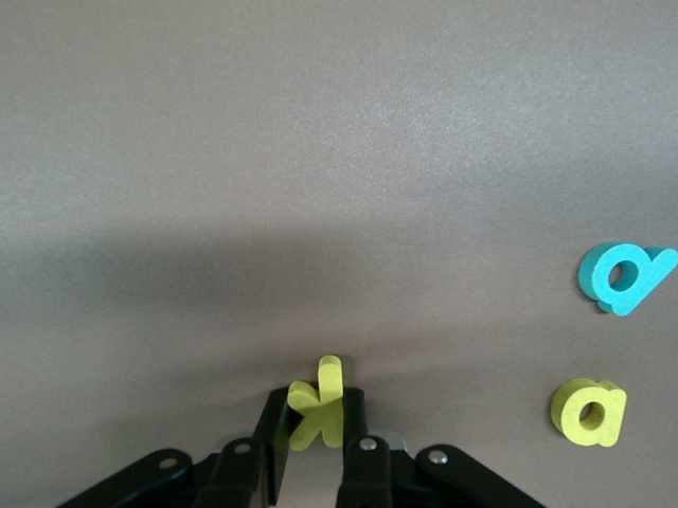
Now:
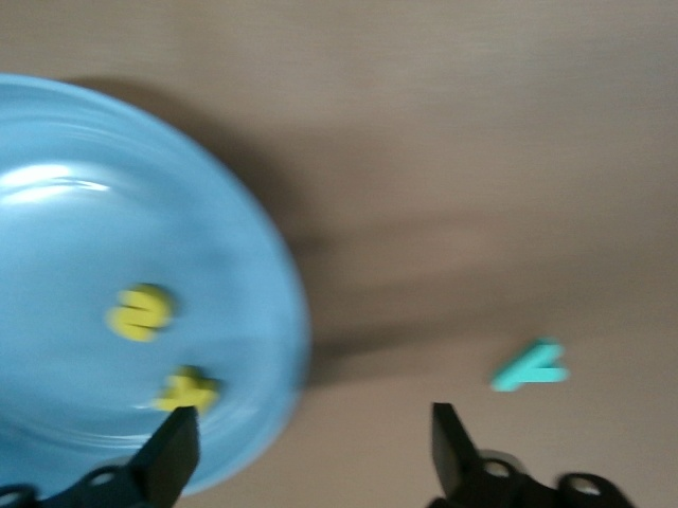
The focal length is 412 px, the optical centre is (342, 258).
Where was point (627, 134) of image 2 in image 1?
[257, 230]
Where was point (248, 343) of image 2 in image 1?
out of view
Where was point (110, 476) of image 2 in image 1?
on the gripper
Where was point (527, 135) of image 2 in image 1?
[133, 230]
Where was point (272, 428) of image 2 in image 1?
out of view
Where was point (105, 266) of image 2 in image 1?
out of view
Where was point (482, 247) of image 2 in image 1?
[105, 363]
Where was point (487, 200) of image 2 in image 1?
[100, 305]
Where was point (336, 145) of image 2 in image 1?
out of view
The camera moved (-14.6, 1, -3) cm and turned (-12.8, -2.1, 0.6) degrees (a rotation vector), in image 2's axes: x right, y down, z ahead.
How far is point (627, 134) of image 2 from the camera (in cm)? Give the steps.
In image 1: (257, 230)
Lens distortion: small
Without the rotation = (257, 230) rotated by (12.8, 2.1, -0.6) degrees = (269, 136)
Disparity in x = 269 - 627 = -358 px
Pixels from centre = 269 - 342 = -73 px
Depth = (focal length × move right - pixels from centre × move ahead) / disparity = (412 × (-14.6) - (-73) × (-3)) / (-358) = (-6015.2 - 219) / (-358) = -6234.2 / (-358) = 17.4 cm
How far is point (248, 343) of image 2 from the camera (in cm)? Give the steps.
In image 1: out of view, so can't triangulate
Estimated depth ≈ 19.3 cm
